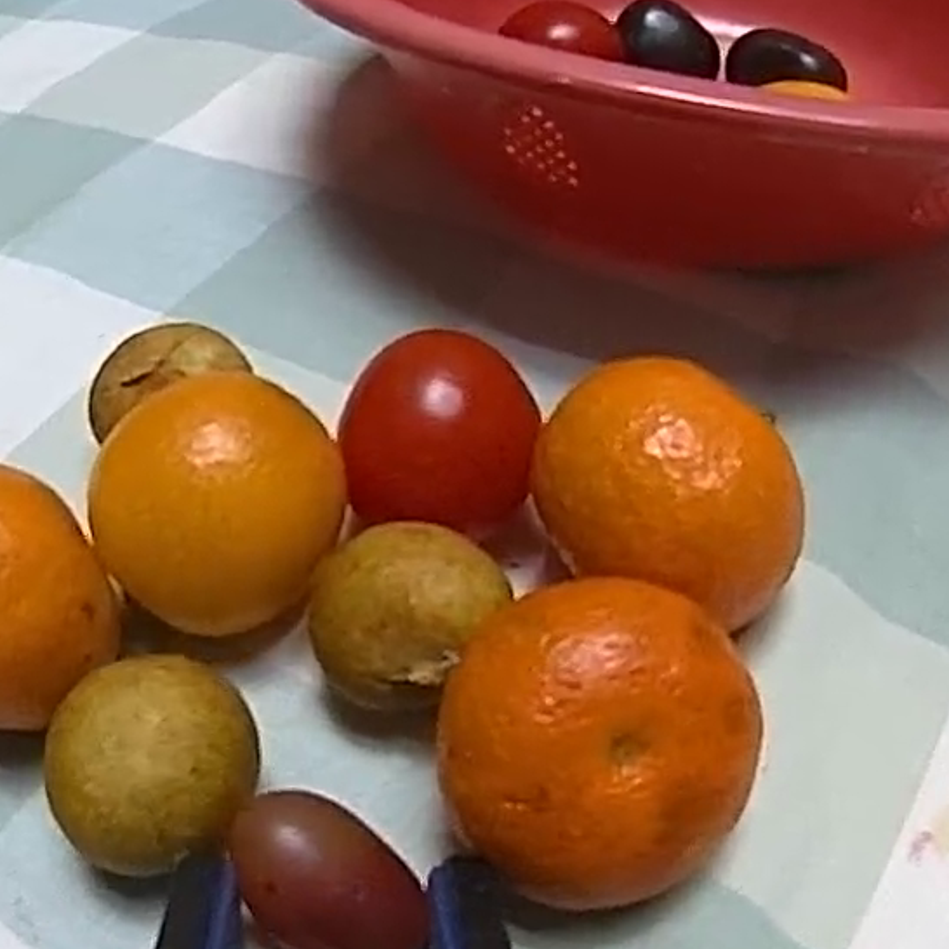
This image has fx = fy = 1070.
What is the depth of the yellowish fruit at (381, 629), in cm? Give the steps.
Real size: about 2.6 cm
Endpoints: (335, 690), (456, 531)
Size in pixels = sqrt((456 - 335)^2 + (690 - 531)^2) = 200 px
Depth = focal length * real size / size in pixels = 1070 * 2.6 / 200 = 13.9 cm
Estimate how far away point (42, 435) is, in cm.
18.9
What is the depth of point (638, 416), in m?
0.13
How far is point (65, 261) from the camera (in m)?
0.22
